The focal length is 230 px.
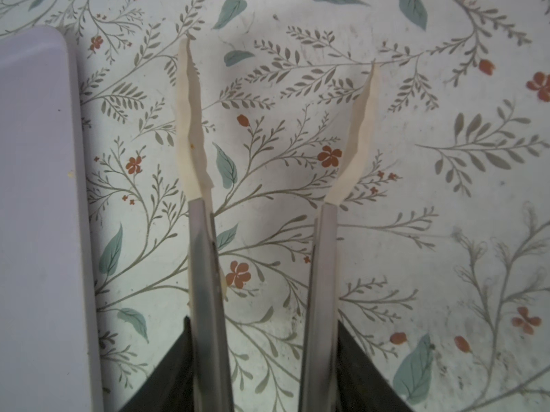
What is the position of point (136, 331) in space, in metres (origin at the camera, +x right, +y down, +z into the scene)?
(-0.088, 0.074, 0.145)

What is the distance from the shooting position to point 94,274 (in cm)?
15.3

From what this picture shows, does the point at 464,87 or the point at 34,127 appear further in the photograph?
the point at 34,127

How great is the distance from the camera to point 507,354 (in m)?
0.122

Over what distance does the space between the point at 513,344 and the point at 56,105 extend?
33.1 centimetres

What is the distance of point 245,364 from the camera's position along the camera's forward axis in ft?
0.445

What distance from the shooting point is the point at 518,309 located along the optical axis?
125 mm

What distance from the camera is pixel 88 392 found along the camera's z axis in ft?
0.456

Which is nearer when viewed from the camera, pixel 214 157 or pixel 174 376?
pixel 174 376

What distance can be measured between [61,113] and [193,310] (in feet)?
0.653

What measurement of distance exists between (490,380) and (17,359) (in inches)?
10.89

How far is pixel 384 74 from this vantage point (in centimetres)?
15.2

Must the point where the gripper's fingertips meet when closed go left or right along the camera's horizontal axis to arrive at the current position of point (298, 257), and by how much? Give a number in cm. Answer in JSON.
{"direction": "right", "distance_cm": 1.9}

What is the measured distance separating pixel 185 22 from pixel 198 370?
0.714 ft

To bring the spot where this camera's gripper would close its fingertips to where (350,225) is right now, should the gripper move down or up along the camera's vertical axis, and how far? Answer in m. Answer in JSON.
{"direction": "up", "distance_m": 0.037}

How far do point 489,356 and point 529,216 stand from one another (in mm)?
73

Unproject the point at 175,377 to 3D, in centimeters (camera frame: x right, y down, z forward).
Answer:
(-2.8, 4.6, 6.6)

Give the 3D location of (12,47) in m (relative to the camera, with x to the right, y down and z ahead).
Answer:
(-0.222, -0.126, 0.184)

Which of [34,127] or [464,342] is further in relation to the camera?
[34,127]

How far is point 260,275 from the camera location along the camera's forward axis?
14.2 centimetres

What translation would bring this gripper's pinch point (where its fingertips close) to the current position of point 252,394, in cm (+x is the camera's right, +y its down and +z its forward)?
(-0.9, 5.2, 3.7)

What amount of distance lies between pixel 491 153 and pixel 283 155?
120 millimetres

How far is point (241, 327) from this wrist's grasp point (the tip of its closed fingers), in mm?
50

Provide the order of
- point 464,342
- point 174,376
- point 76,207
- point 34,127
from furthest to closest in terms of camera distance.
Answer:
point 34,127
point 76,207
point 464,342
point 174,376

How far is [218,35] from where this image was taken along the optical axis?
0.172m

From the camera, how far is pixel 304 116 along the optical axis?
15.4 cm

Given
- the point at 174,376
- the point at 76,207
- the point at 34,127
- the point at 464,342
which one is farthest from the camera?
the point at 34,127
